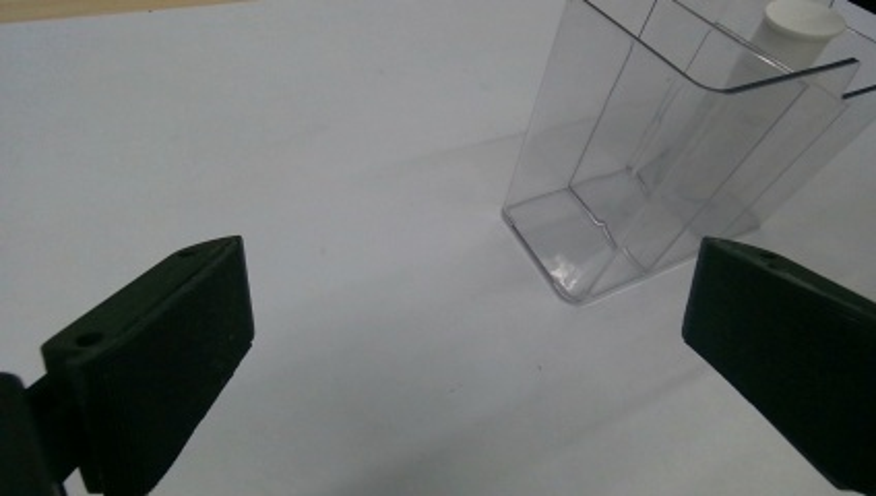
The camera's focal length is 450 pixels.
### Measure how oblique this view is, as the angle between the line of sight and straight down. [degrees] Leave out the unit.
37

